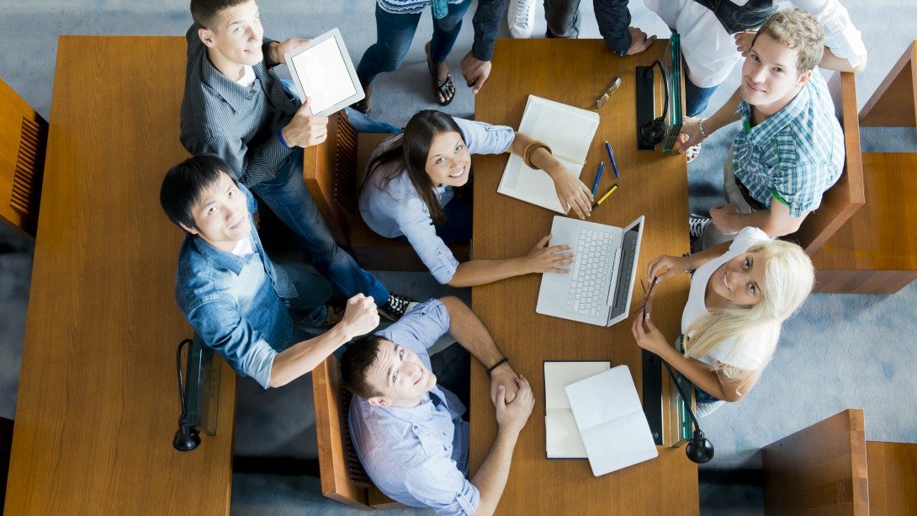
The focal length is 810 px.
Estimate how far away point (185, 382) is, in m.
2.369
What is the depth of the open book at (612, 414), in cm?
231.1
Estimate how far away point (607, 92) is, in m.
2.682
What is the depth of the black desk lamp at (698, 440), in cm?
213.7
